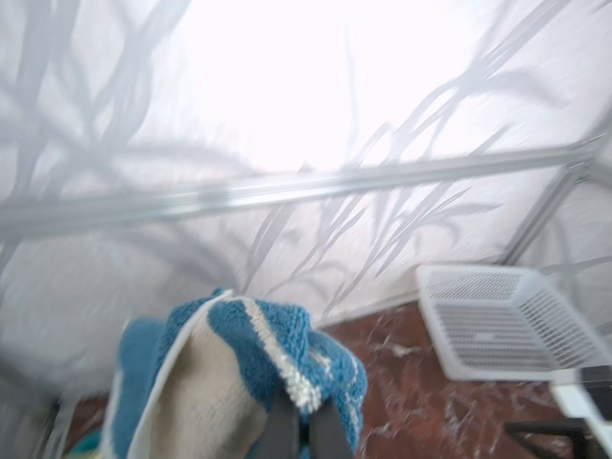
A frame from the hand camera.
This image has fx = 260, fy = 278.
Does pixel (161, 44) appear closer to the camera than pixel (365, 155) in this picture? True or false? Answer: true
Estimate, in the real 3D scene, the distance from pixel (386, 36) to pixel (235, 59). In cm, please. A rough figure will do. Just the number. Answer: 20
distance camera pixel (279, 14)
In cm, please. A rough figure will do. Just the number. Answer: 29
Less than 20 cm between the lens and pixel (386, 36)? True or false? Answer: false
What's the distance from my viewpoint to pixel (139, 224) (cm)? A rough figure will do. Just the number. Answer: 38
Give the depth of pixel (599, 340) relative to the camera. In cm, please. A rough figure will do. Just the number. Answer: 55
